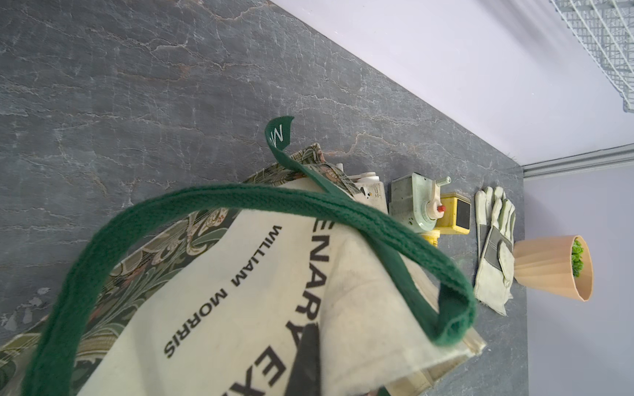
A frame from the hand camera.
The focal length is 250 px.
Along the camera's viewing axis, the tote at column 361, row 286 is 8.3 cm out.
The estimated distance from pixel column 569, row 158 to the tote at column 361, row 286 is 92.8 cm.
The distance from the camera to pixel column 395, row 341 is 6.9 cm.
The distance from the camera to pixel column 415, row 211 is 36.7 cm.
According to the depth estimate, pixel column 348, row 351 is 7.0 cm from the camera.
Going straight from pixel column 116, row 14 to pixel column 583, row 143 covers 97.1 cm.
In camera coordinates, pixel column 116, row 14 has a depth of 27.4 cm.
